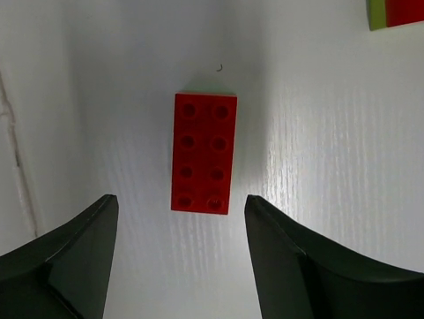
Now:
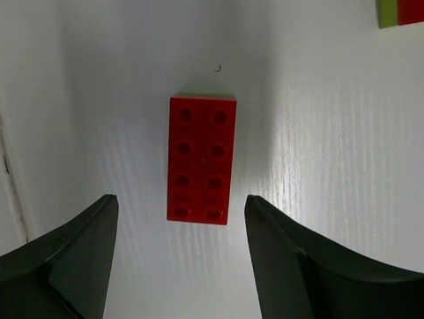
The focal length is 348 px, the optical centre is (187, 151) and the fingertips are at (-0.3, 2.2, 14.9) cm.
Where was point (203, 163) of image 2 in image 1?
[206, 154]
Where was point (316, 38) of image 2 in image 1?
[311, 40]
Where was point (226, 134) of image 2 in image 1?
[228, 128]
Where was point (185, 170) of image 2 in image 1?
[189, 161]
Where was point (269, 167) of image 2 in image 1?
[267, 161]
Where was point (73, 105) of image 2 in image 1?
[81, 103]
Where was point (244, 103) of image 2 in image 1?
[244, 100]
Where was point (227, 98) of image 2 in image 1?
[228, 94]
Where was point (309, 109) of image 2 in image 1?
[305, 106]
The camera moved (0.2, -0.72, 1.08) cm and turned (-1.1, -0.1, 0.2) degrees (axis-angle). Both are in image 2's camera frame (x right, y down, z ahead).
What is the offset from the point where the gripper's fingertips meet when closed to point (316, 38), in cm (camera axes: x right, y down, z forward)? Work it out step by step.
Same point in image 1: (311, 40)
Lens distortion: small
Without the rotation = (311, 40) rotated by (1.1, 0.1, -0.2) degrees = (312, 32)
Parallax in y = 32 - 38 = -6 px, too small to triangulate
Depth ≈ 17.6 cm
Right of the camera = (x - centre x) · depth / focal length = (316 - 187) · 17.6 / 348 = 6.5 cm
Down from the camera = (y - centre y) · depth / focal length = (38 - 151) · 17.6 / 348 = -5.7 cm
Offset = (right, down, depth) - fingertips = (6.5, -5.7, 17.6) - (-0.3, 2.2, 14.9) = (6.8, -7.9, 2.7) cm
Is that point where the fingertips would close? no
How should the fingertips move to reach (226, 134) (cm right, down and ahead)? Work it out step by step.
Same point in image 1: (228, 128)
Lens distortion: small
Without the rotation = (228, 128) rotated by (1.1, 0.1, -0.2) degrees = (229, 121)
Parallax in y = 121 - 134 = -13 px
Pixels from centre = 121 - 151 = -30 px
Depth = (focal length · move down - pixels from centre · move ahead) / parallax = (348 · (-0.72) - (-30) · 1.08) / (-13) = (-250.56 - (-32.4)) / (-13) = -218.16 / (-13) = 16.8 cm
Right of the camera = (x - centre x) · depth / focal length = (226 - 187) · 16.8 / 348 = 1.9 cm
Down from the camera = (y - centre y) · depth / focal length = (134 - 151) · 16.8 / 348 = -0.8 cm
Offset = (right, down, depth) - fingertips = (1.9, -0.8, 16.8) - (-0.3, 2.2, 14.9) = (2.2, -3.0, 1.9) cm
Is that point where the fingertips would close? no
